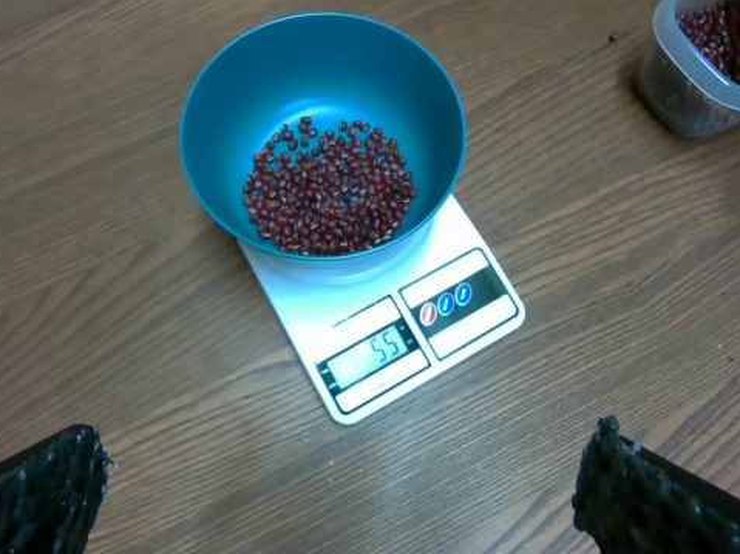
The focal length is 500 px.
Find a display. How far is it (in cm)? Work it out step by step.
Position in the image: (380, 347)
Opposite edges: (334, 375), (401, 337)
Size in the image = √((401 − 334)² + (375 − 337)²) = 77 px
Physical size ≈ 5.1 cm
Distance = focal length × physical size / size in the image = 500 × 5.1 / 77 = 33.1 cm
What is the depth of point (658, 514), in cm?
7.3
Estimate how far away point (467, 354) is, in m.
0.340
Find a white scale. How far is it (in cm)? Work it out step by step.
Position in the image: (390, 314)
Opposite edges: (291, 338), (477, 234)
Size in the image = √((477 − 291)² + (338 − 234)²) = 213 px
Physical size ≈ 15.0 cm
Distance = focal length × physical size / size in the image = 500 × 15.0 / 213 = 35.2 cm
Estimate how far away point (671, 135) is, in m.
0.413
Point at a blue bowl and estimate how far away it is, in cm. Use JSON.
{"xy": [332, 67], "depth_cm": 34.3}
